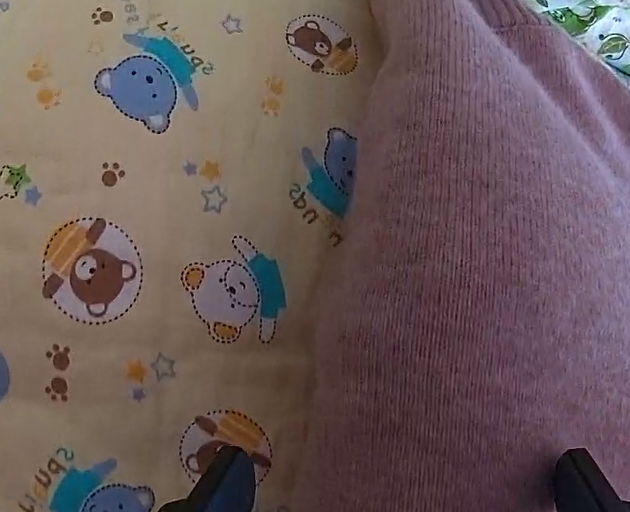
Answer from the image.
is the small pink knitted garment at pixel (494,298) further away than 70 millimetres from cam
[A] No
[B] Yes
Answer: [B]
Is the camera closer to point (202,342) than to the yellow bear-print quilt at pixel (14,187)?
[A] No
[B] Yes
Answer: [A]
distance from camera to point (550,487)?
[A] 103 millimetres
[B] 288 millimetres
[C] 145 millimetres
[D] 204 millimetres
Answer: [A]
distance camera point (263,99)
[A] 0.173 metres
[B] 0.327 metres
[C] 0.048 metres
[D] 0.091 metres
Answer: [A]
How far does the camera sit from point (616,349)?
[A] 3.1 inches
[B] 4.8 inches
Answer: [B]
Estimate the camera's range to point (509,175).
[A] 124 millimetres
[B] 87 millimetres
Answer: [A]
